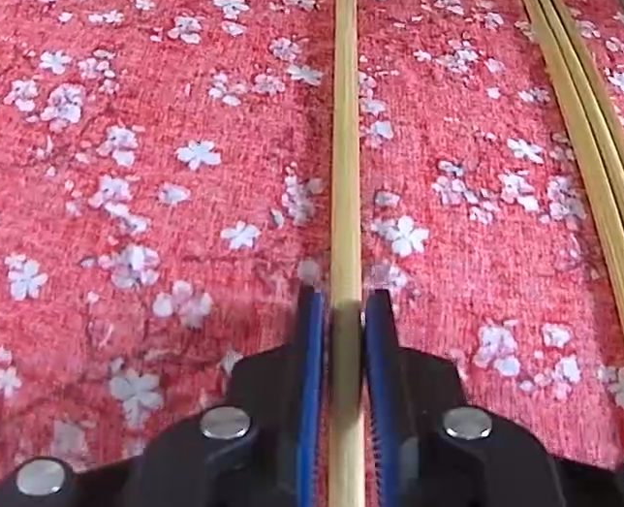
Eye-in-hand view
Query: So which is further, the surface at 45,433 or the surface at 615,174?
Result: surface at 615,174
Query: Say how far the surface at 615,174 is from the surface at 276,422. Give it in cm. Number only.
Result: 13.0
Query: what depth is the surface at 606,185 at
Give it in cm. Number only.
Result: 15.6
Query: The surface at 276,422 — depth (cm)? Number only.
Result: 8.0
